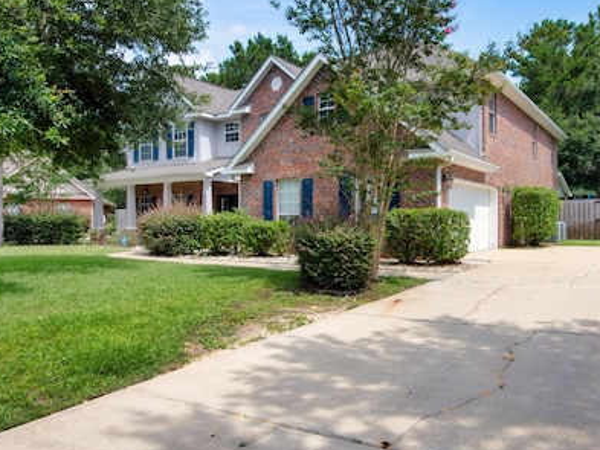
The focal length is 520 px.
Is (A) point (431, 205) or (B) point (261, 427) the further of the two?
(A) point (431, 205)

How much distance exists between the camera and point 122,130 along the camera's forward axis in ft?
38.5

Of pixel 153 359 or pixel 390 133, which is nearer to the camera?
pixel 153 359

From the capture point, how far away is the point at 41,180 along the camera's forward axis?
47.4ft

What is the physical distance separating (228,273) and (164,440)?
7310mm

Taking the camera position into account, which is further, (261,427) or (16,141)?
(16,141)

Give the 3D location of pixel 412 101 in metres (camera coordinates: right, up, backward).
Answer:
(1.85, 2.02, -8.21)

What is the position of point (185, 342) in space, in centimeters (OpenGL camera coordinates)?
(-113, -118, -545)

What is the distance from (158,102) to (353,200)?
16.4 feet

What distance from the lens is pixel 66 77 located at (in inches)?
406

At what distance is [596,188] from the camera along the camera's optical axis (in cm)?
3100

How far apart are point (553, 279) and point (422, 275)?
2531 millimetres

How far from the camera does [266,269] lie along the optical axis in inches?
449

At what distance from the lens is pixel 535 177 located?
2088cm

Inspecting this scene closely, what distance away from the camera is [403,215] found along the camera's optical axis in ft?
40.1

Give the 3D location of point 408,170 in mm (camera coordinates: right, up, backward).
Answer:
(1993, 1007, -9238)

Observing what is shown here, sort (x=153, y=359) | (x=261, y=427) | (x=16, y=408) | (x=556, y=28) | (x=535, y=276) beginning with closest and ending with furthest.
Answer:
(x=261, y=427) → (x=16, y=408) → (x=153, y=359) → (x=556, y=28) → (x=535, y=276)

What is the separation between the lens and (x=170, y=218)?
16.2 metres

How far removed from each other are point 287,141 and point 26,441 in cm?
1400

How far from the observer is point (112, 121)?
443 inches

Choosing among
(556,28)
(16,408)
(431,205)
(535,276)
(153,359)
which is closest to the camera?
(16,408)

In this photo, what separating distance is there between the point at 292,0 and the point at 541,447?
8161 millimetres

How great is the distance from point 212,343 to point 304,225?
3.75m
